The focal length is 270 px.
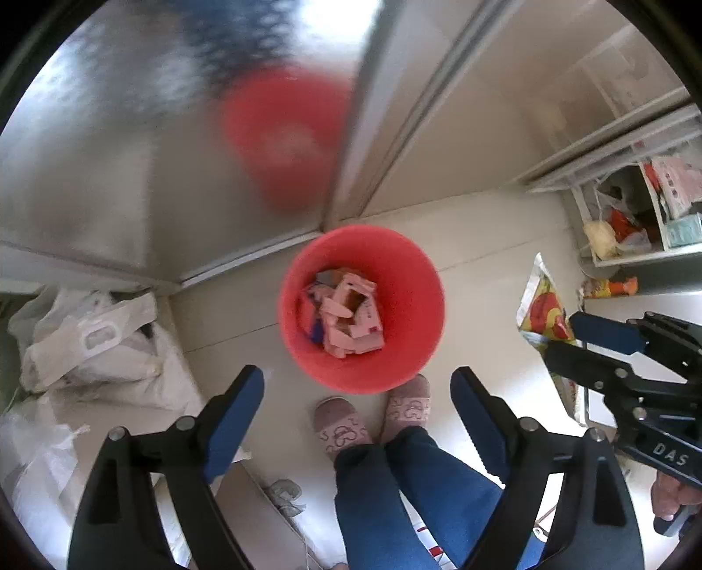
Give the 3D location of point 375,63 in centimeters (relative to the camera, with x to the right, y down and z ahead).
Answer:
(1.0, -12.0, 10.1)

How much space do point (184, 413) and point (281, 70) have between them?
442mm

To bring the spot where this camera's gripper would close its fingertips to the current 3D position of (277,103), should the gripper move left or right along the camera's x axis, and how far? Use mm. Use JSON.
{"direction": "left", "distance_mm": 45}

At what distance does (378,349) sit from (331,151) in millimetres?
316

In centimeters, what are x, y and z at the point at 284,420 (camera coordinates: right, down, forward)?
(-14.0, 25.1, 46.9)

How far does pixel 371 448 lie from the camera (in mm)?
432

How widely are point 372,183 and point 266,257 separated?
0.851ft

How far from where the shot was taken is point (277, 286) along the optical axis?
0.48m

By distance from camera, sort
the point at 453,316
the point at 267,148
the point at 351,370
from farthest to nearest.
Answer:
1. the point at 453,316
2. the point at 351,370
3. the point at 267,148

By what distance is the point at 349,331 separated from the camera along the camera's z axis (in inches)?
16.97

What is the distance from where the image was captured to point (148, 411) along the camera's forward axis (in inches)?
11.04

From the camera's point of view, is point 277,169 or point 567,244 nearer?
point 277,169

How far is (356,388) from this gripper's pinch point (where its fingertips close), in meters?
0.18

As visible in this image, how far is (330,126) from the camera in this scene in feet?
0.54

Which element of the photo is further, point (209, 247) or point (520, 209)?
point (520, 209)

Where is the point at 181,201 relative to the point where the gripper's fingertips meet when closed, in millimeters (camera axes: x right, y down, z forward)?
(-144, -110, 48)

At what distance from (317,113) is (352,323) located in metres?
0.34

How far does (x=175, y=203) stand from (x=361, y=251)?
0.26 m

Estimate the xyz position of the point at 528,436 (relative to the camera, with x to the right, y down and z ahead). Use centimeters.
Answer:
(5.2, 4.4, 6.0)

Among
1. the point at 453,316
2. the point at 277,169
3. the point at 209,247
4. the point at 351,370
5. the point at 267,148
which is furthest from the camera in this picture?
the point at 453,316

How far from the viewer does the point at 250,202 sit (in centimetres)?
24.3

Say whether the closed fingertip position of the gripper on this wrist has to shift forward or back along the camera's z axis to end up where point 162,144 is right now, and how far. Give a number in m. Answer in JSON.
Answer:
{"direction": "back", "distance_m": 0.025}

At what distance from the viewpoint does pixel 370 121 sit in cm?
15.5

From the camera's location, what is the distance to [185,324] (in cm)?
43.4

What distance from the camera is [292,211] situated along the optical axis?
313 millimetres

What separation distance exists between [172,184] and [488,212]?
627 millimetres

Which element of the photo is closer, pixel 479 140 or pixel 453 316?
pixel 479 140
